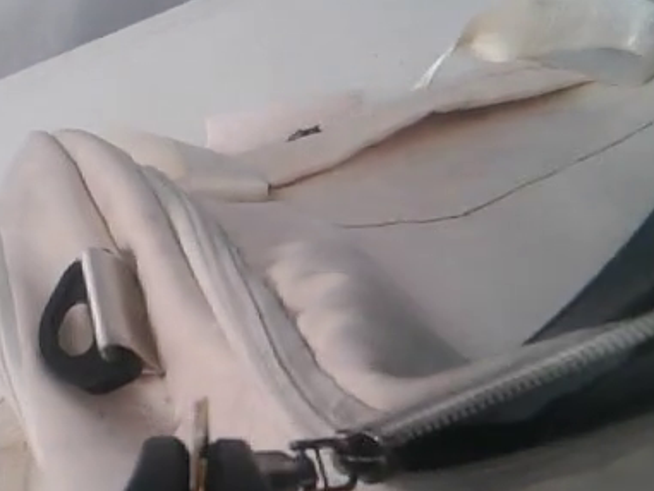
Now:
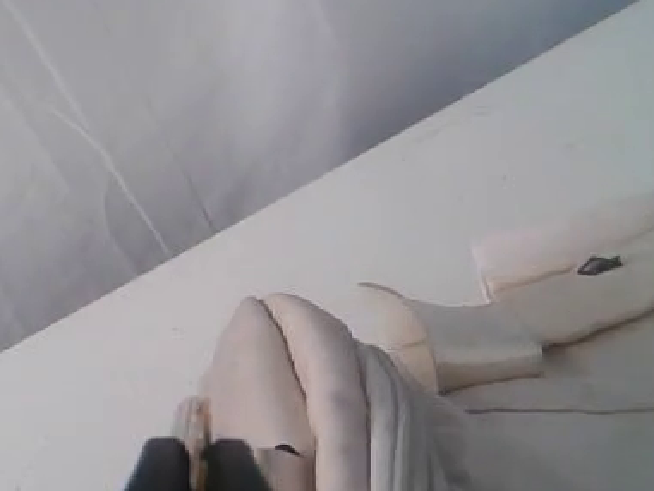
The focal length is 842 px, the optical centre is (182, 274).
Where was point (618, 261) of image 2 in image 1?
[318, 129]
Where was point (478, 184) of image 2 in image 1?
[198, 77]
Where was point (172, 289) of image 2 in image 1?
out of view
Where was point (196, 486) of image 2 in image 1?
on the gripper
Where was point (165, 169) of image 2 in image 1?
out of view
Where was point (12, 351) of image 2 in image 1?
out of view
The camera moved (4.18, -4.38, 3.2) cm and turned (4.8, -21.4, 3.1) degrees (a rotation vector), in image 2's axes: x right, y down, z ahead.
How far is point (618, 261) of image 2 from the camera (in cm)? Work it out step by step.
Same point in image 1: (318, 129)
Lens distortion: small
Without the rotation = (318, 129) rotated by (-4.8, 21.4, -3.1) degrees = (667, 169)
Parallax in y = 169 - 261 = -92 px
Pixels from centre = 169 - 274 = -105 px
Depth = (focal length * move down - pixels from centre * move ahead) / parallax = (842 * (-4.38) - (-105) * 3.2) / (-92) = (-3687.96 - (-336)) / (-92) = -3351.96 / (-92) = 36.4 cm
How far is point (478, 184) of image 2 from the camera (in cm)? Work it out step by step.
Same point in image 1: (198, 77)
Lens distortion: small
Without the rotation = (198, 77) rotated by (-4.8, 21.4, -3.1) degrees = (518, 129)
Parallax in y = 129 - 184 = -55 px
Pixels from centre = 129 - 274 = -145 px
Depth = (focal length * move down - pixels from centre * move ahead) / parallax = (842 * (-4.38) - (-145) * 3.2) / (-55) = (-3687.96 - (-464)) / (-55) = -3223.96 / (-55) = 58.6 cm
